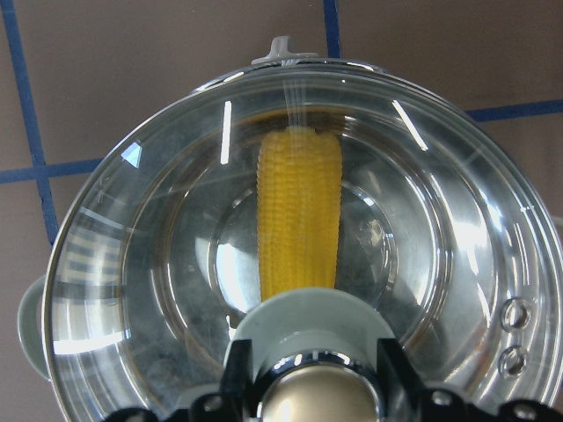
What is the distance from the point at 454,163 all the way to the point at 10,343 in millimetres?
377

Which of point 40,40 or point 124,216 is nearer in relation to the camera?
point 124,216

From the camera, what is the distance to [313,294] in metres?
0.158

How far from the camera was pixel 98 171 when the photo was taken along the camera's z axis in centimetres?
17.9

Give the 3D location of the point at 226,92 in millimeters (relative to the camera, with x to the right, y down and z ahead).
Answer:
(-28, -54, 191)

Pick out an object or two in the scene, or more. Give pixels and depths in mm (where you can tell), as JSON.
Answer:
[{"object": "glass lid", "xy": [440, 220]}, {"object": "knob", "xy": [308, 406], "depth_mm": 127}, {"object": "corn", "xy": [299, 211], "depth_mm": 233}]

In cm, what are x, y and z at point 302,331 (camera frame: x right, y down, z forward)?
(0.6, 4.6, 15.0)

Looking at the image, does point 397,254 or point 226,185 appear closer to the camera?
point 226,185

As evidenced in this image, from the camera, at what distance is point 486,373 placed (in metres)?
0.224

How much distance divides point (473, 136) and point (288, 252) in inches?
4.54

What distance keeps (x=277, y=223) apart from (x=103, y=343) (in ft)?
0.362

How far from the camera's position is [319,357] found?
0.135 m

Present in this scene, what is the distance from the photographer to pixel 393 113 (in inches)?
7.99

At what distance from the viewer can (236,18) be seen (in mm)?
306

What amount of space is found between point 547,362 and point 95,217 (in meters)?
0.230

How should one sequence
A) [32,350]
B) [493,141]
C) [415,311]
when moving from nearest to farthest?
[493,141], [32,350], [415,311]

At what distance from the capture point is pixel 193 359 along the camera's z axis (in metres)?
0.265

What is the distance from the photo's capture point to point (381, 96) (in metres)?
0.197
